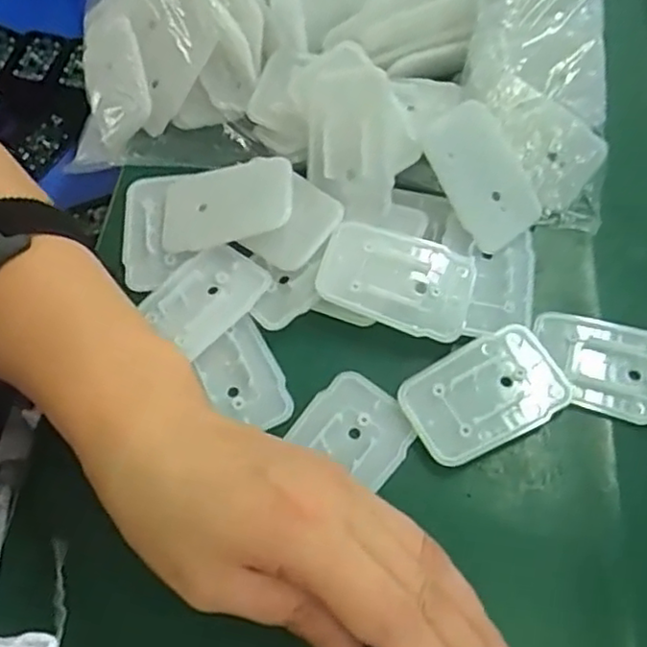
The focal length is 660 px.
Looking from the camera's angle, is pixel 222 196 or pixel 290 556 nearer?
pixel 290 556

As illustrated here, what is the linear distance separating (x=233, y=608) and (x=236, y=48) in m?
0.264

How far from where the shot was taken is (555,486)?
0.898 feet

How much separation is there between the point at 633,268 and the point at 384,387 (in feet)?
0.434

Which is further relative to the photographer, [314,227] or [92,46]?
[92,46]

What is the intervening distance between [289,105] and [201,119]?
5.3cm

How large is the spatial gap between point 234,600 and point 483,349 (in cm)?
14.9

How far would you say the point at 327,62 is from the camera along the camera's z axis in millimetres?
316

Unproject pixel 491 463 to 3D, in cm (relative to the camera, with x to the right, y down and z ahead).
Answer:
(7.1, 5.9, 27.8)

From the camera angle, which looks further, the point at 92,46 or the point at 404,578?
the point at 92,46

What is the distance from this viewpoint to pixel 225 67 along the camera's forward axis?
354 mm

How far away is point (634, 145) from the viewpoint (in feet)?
1.127

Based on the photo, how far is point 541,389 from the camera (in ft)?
0.928

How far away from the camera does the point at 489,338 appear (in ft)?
0.968

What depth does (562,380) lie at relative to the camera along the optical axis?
0.283 m

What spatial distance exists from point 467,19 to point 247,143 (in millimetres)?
124

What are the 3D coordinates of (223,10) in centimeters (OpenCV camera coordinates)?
(-4.9, -15.4, 32.6)

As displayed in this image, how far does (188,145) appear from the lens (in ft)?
1.172

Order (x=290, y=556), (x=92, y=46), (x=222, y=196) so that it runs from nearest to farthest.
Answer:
(x=290, y=556) → (x=222, y=196) → (x=92, y=46)

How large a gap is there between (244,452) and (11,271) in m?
0.110

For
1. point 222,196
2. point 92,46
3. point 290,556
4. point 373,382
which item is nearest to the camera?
point 290,556

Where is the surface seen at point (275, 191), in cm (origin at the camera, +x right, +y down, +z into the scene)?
(-2.3, -6.3, 31.5)

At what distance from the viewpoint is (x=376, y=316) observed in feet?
0.971
